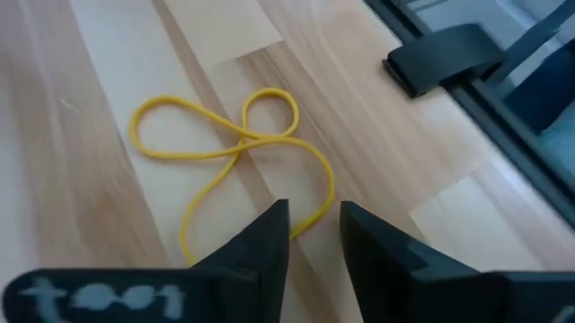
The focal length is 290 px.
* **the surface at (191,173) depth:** 4 inches
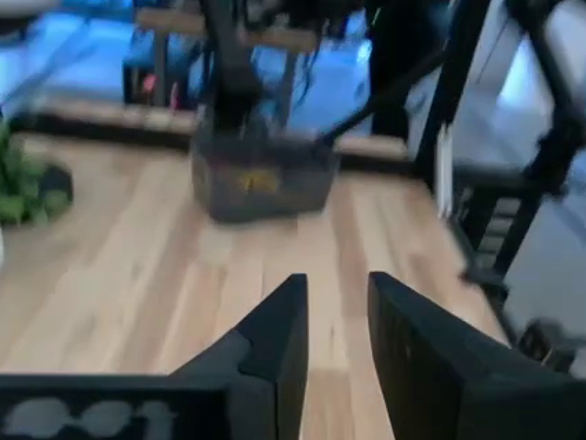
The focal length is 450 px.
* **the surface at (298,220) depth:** 26 inches
